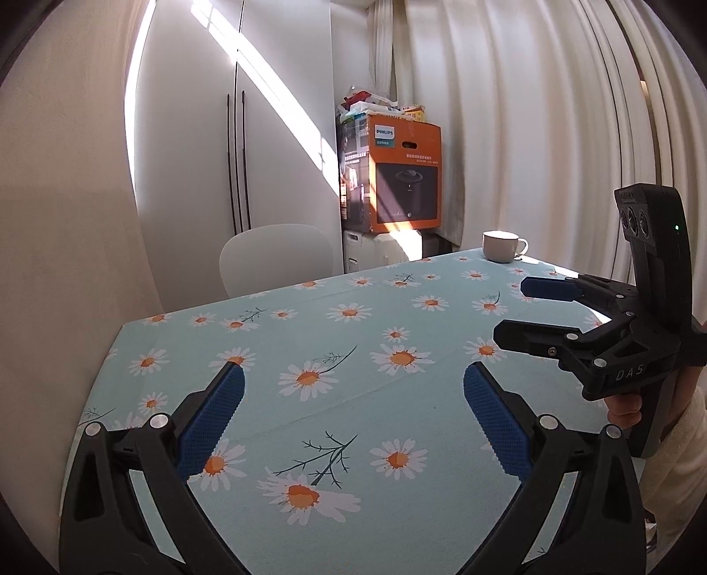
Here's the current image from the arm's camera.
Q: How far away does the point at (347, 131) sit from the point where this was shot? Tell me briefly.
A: Roughly 1.150 m from the viewpoint.
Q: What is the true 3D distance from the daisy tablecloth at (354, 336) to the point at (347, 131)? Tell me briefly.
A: My estimate is 1.140 m.
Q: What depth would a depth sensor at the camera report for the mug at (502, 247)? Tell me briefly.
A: I'd estimate 0.605 m.
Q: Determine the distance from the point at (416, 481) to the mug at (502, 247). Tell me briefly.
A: Roughly 0.609 m.
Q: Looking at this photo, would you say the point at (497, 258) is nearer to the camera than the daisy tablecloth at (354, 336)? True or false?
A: false
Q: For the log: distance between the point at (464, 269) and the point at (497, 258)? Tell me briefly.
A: About 0.125 m.
